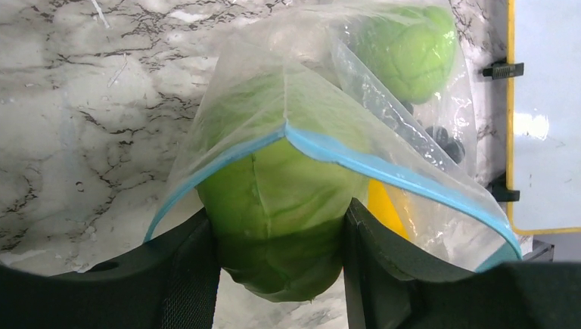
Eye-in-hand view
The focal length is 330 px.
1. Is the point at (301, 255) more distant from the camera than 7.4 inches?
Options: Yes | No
No
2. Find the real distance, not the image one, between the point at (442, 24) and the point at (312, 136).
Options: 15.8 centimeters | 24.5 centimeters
15.8 centimeters
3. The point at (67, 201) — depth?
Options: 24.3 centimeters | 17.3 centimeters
17.3 centimeters
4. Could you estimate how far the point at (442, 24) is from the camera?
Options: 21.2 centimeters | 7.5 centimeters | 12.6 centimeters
21.2 centimeters
